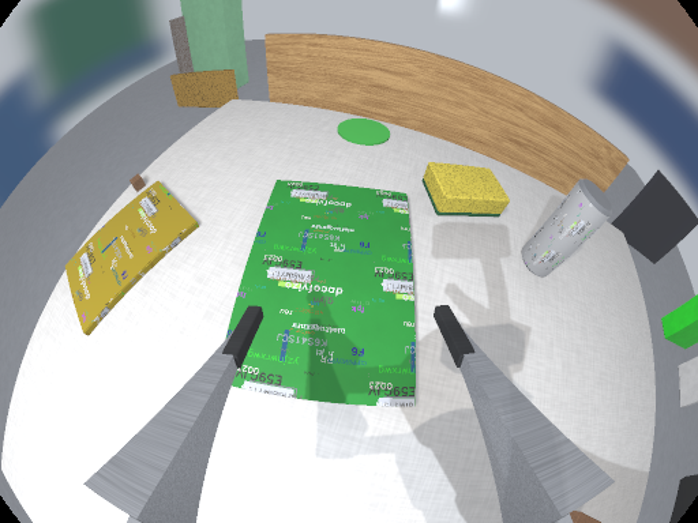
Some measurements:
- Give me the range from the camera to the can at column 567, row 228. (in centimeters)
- Approx. 21.1 centimeters.
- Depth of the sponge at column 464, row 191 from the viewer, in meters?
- Approx. 0.296 meters.
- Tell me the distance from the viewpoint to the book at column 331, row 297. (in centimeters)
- Approx. 23.1 centimeters.
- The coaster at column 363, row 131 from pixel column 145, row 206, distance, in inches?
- Approx. 14.2 inches.
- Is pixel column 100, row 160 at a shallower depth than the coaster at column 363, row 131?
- No.
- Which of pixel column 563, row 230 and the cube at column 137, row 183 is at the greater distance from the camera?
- The cube at column 137, row 183.
